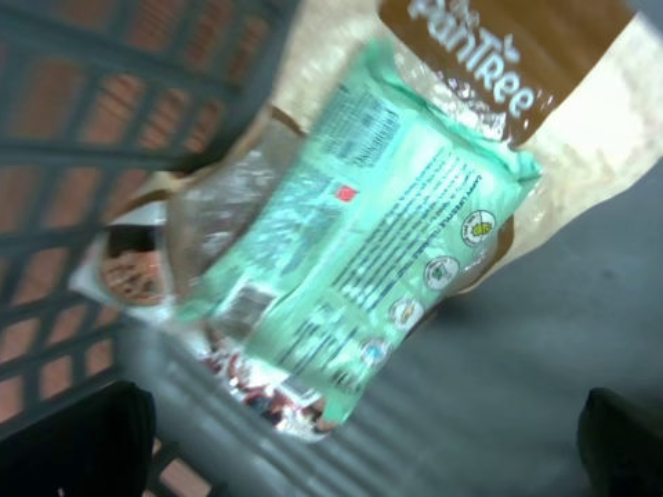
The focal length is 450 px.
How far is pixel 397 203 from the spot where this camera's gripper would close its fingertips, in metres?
0.071

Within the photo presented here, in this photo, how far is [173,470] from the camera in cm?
23.9

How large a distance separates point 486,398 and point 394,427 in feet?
0.160

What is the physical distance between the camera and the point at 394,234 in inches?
5.82

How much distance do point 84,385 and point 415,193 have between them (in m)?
0.195

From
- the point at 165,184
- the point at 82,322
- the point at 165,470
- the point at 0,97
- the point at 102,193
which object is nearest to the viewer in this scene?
the point at 0,97

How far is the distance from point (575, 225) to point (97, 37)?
0.582ft

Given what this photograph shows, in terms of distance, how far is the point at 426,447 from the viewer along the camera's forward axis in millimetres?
219

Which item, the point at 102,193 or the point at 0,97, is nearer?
the point at 0,97

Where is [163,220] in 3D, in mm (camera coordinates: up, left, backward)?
(12, 71, -196)

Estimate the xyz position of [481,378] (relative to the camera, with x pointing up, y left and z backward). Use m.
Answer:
(-0.060, -0.069, -0.202)

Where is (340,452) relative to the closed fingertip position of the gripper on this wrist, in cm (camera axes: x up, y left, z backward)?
(-7.3, 0.1, -14.0)

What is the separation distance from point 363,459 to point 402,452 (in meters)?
0.022

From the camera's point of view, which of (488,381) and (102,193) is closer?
(102,193)

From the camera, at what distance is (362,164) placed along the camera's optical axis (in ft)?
0.467

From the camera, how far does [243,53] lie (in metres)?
0.181

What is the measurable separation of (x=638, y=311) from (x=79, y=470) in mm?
194

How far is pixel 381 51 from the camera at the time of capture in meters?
0.144

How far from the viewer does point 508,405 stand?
20.0 centimetres

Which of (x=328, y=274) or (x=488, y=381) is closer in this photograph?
(x=328, y=274)

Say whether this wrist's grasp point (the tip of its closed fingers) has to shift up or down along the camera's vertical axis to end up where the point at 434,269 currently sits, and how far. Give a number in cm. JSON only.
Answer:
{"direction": "up", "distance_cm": 2.7}

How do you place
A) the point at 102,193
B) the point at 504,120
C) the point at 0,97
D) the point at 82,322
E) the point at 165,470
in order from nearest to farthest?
1. the point at 0,97
2. the point at 504,120
3. the point at 102,193
4. the point at 82,322
5. the point at 165,470

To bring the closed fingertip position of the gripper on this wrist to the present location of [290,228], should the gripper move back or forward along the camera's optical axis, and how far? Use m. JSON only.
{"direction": "forward", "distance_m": 0.059}

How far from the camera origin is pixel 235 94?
0.193m

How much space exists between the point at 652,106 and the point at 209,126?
17.2 cm

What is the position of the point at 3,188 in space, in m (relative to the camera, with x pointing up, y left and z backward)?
(0.018, 0.097, -0.140)

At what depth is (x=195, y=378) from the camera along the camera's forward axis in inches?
10.02
